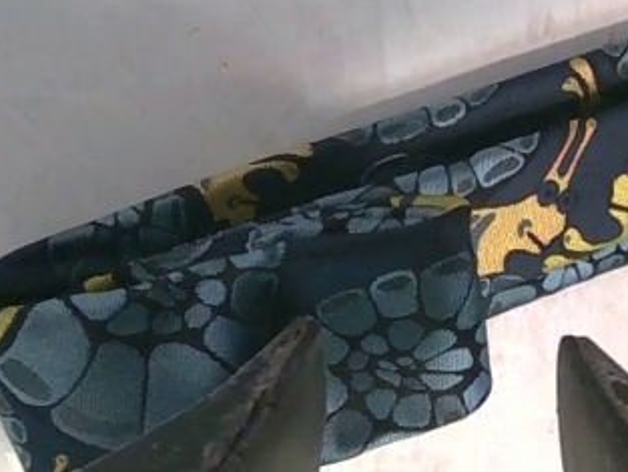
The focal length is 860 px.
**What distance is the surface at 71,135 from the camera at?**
around 163 millimeters

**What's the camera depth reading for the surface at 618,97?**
around 197 millimeters

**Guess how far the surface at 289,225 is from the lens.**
around 154 millimeters

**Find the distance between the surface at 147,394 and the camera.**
around 140 millimeters

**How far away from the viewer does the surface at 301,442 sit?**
around 127 millimeters

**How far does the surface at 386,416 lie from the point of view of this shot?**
around 155 millimeters

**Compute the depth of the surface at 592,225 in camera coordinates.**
around 193 millimeters

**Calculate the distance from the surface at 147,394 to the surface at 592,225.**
around 108 millimeters

